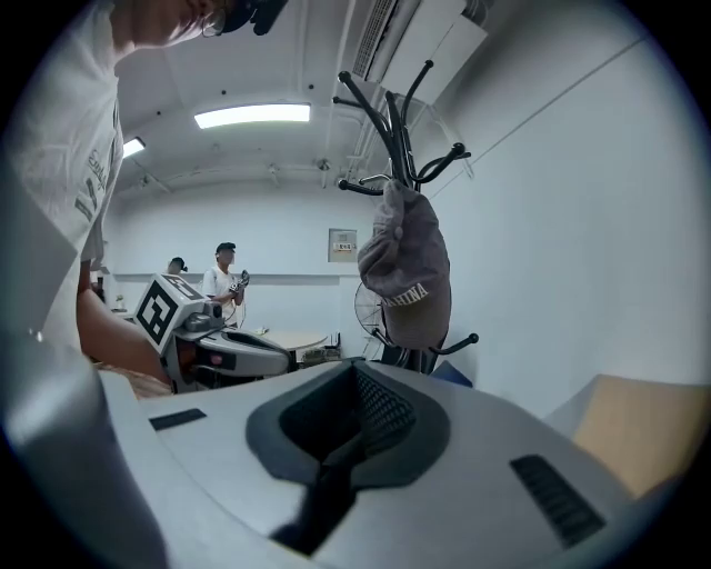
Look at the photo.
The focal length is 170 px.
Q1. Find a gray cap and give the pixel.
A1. (406, 268)

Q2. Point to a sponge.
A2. not in this picture

